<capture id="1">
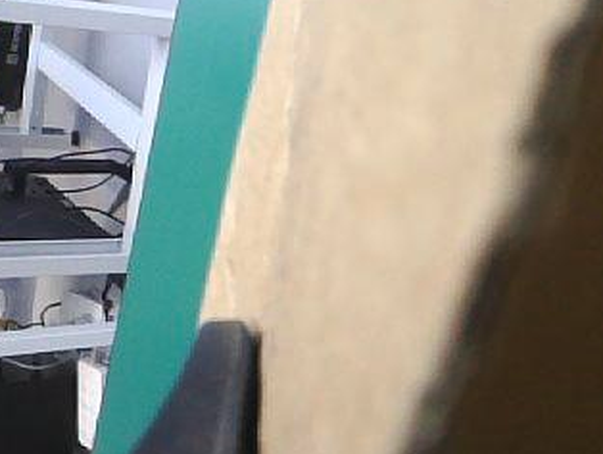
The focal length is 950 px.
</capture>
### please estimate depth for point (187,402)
9.6 cm.

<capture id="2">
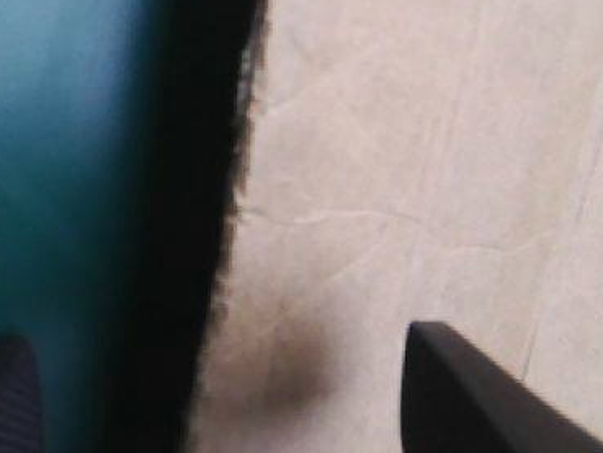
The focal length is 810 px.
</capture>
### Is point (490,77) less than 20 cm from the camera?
Yes.

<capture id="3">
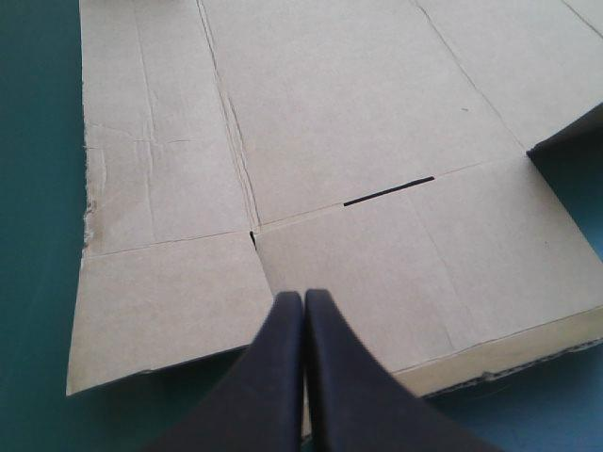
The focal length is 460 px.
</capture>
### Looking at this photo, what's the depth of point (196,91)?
36.3 cm.

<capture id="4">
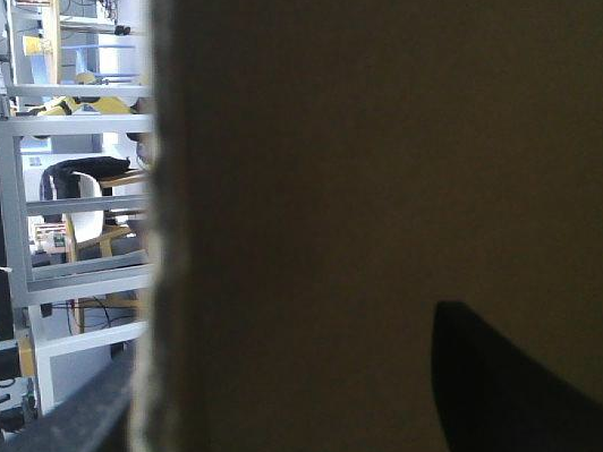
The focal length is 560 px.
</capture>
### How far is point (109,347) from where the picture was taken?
322.1 cm.

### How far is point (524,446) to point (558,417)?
0.6 cm.

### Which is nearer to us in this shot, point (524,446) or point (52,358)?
Point (524,446).

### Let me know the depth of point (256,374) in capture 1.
10.4 cm.

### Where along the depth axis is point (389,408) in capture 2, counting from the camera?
16.8 cm.

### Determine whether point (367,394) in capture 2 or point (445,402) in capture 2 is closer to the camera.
Point (445,402) in capture 2.

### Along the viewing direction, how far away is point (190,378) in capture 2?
13.5 cm.

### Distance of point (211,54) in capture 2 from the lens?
11.8 cm.

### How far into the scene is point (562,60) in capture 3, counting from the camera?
34.2 cm.

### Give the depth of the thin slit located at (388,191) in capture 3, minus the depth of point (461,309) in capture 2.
12.4 cm.

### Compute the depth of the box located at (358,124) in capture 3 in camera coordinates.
32.9 cm.

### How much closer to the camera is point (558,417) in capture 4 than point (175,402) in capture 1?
2.0 cm.

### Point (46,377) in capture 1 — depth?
305.1 cm.

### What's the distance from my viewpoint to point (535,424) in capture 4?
7.4 cm.

